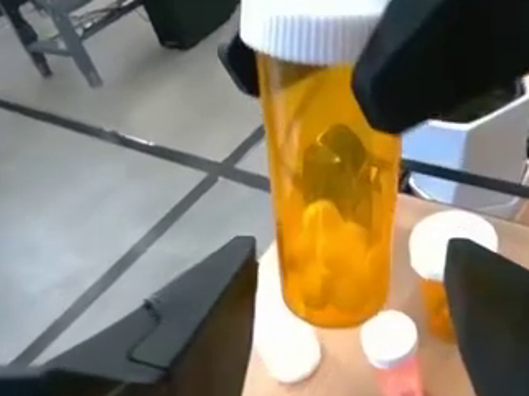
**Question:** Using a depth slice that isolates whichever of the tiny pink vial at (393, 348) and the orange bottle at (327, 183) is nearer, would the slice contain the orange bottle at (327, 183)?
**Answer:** yes

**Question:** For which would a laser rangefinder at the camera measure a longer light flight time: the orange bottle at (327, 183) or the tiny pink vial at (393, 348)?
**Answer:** the tiny pink vial

